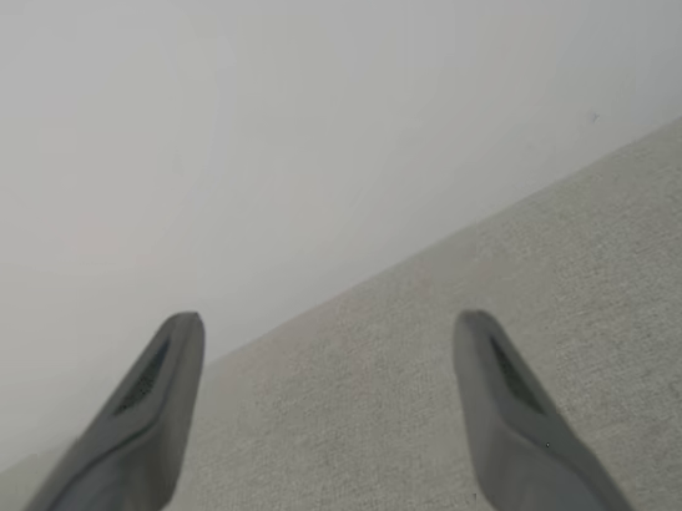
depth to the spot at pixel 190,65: 50.8 cm
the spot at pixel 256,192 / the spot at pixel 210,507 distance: 30.3 cm
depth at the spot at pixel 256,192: 57.0 cm
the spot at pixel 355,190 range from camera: 57.2 cm
